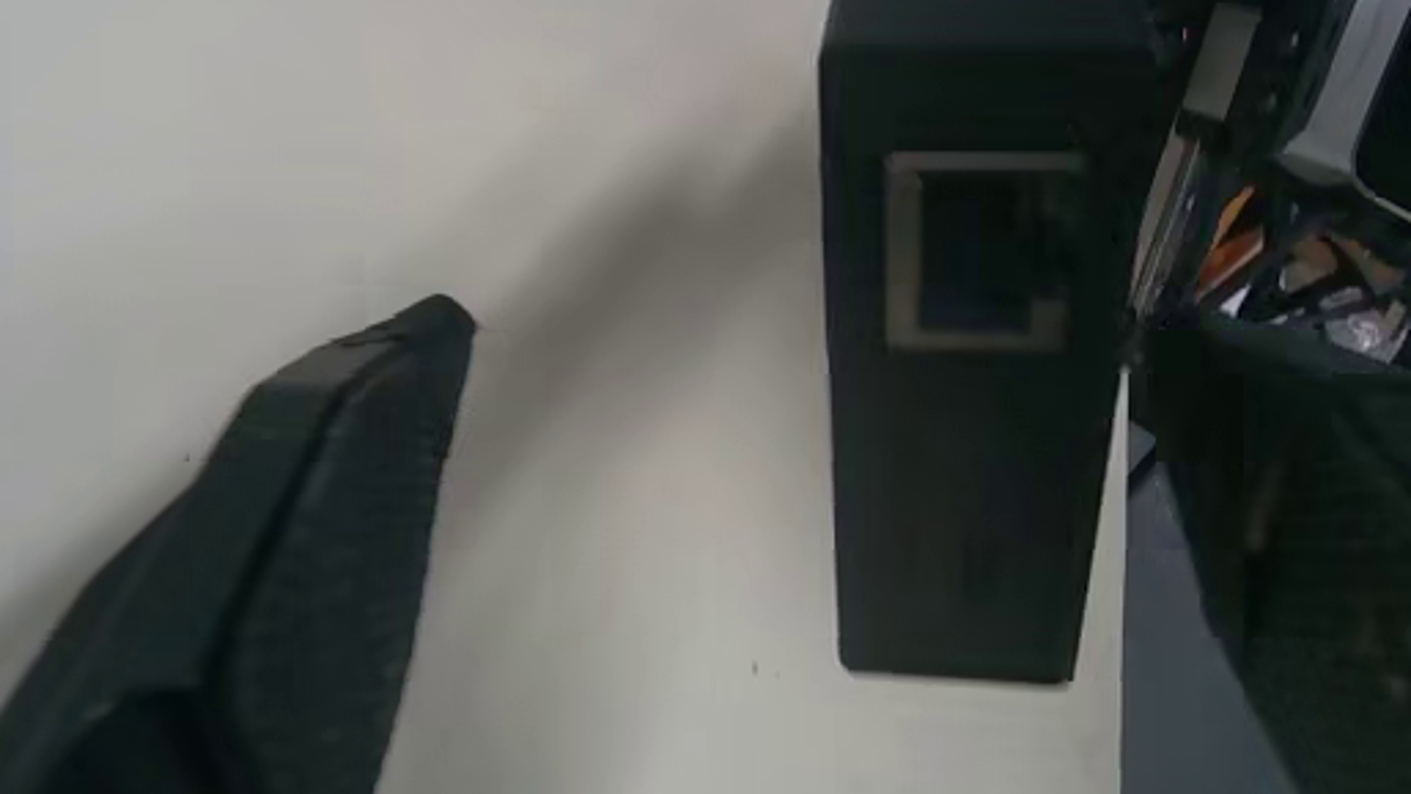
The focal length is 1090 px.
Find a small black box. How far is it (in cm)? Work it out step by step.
Pixel: (986, 61)
Opposite edges: (827, 265), (1129, 265)
Size in pixels = 1129 - 827 = 302 px
True size ≈ 2.2 cm
Distance = focal length · true size / size in pixels = 1090 · 2.2 / 302 = 7.9 cm
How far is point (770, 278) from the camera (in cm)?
27.3
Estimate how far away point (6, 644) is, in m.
0.13
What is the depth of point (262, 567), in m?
0.06
